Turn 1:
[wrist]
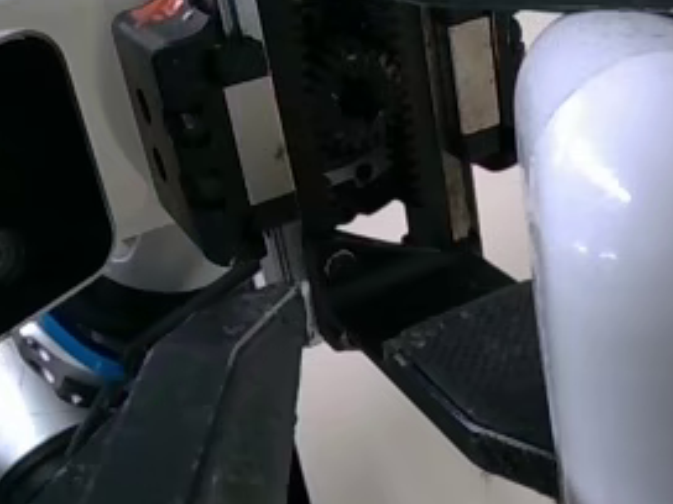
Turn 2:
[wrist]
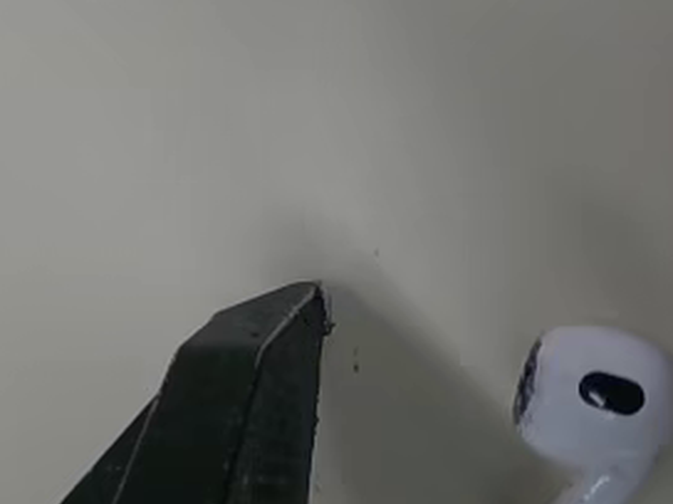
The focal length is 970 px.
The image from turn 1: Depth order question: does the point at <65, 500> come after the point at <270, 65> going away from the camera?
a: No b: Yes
a: No

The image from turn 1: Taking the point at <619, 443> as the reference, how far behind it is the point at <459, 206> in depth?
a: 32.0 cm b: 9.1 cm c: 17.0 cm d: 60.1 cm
b: 9.1 cm

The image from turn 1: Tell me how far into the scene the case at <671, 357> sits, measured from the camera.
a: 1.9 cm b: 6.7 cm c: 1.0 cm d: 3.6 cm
b: 6.7 cm

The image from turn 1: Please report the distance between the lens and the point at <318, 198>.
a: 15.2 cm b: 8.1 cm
a: 15.2 cm

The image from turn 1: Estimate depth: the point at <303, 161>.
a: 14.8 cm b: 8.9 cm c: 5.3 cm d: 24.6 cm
a: 14.8 cm

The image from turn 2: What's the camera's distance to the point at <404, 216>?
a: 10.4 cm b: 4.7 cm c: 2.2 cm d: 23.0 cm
a: 10.4 cm

